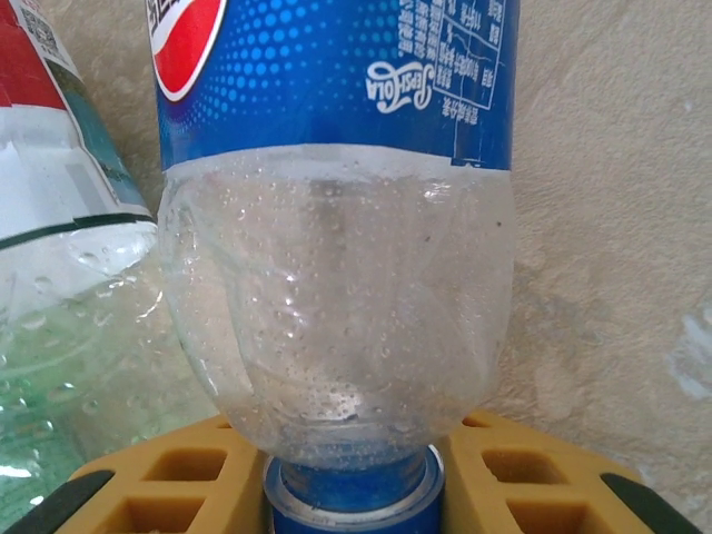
does the camera sit more than 9 centimeters from the blue-label bottle at (335, 279)
Yes or no?

No.

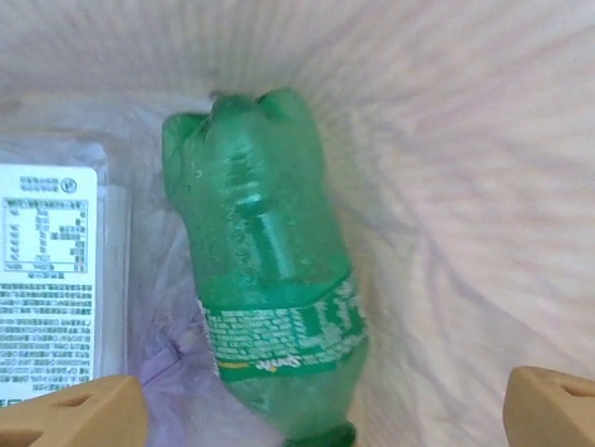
does the camera sit more than 10 centimeters from the white-labelled bottle at (26, 279)
Yes or no?

Yes.

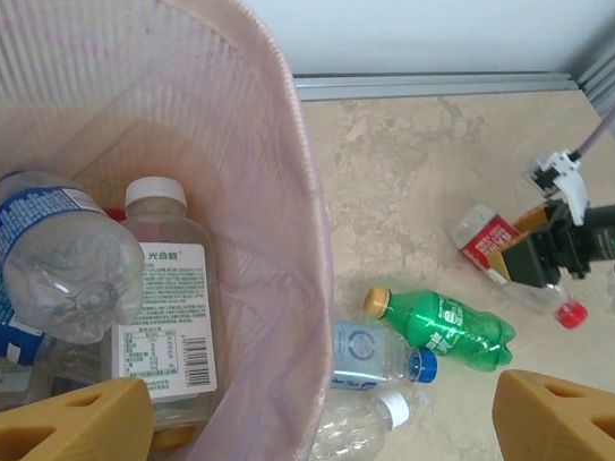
does the camera sit more than 10 centimeters from the spot at (174, 199)
Yes or no?

Yes.

